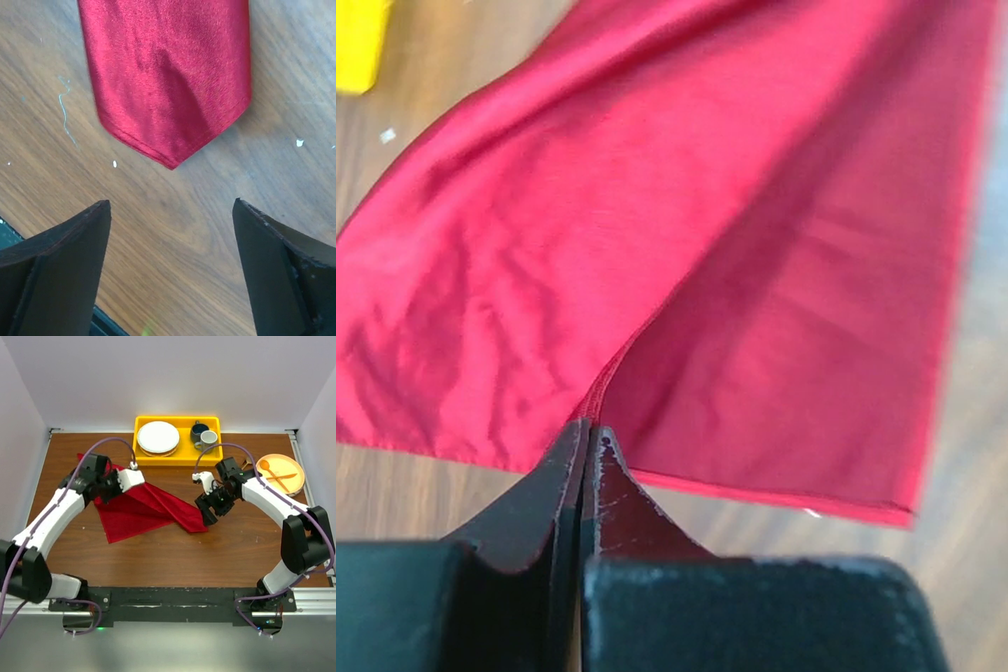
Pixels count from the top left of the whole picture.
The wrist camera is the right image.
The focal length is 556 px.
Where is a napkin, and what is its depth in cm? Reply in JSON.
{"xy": [582, 241], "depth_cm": 28.5}
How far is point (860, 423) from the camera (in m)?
0.26
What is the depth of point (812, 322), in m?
0.26
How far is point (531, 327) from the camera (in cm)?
30.6
